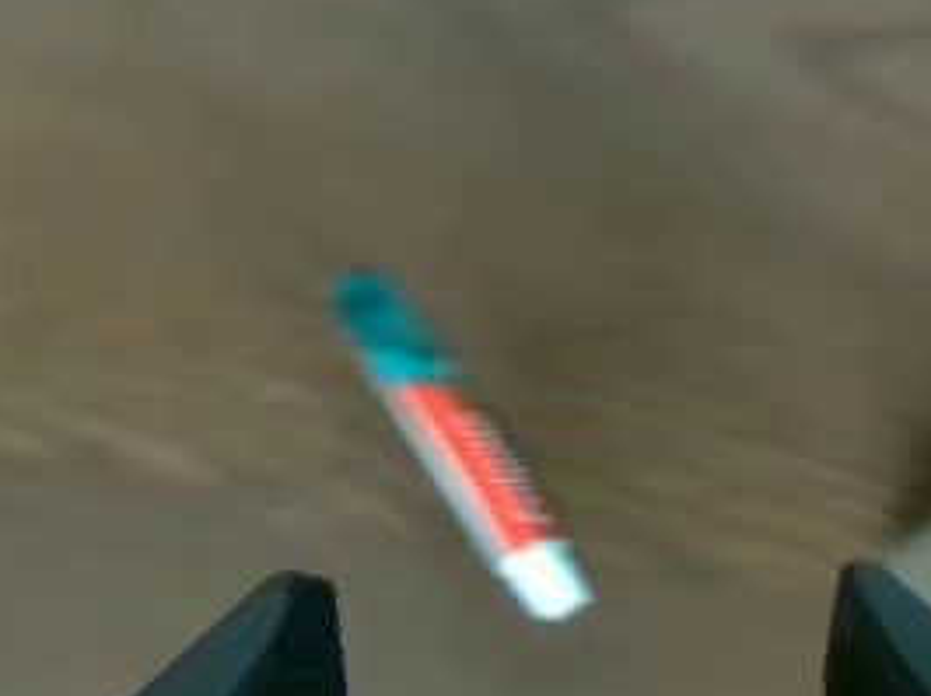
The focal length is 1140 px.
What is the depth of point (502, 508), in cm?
41.1
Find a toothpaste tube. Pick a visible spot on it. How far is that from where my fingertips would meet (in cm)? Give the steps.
Where the fingertips would meet: pixel (543, 624), depth ≈ 9.5 cm
Toothpaste tube: pixel (463, 452), depth ≈ 41.8 cm
Forward = object depth - fingertip depth = 41.8 - 9.5 = 32.3 cm
Right of the fingertips ≈ -3.2 cm
Down from the fingertips ≈ 5.1 cm
Distance = √(forward² + right² + down²) = √(32.3² + (-3.2)² + 5.1²) = 32.9 cm
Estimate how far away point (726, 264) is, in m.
0.477
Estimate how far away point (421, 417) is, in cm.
42.5
